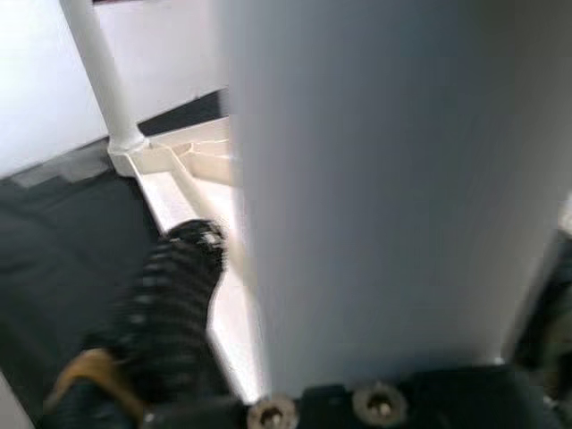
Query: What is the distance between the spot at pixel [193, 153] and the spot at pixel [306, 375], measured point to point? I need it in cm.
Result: ~36.3 centimetres
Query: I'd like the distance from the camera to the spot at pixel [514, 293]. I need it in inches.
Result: I'd estimate 2.3 inches.
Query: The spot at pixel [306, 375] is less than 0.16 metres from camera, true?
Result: Yep.
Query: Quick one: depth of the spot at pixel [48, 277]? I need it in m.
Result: I'd estimate 0.289 metres.
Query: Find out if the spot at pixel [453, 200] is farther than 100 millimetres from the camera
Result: Nope.
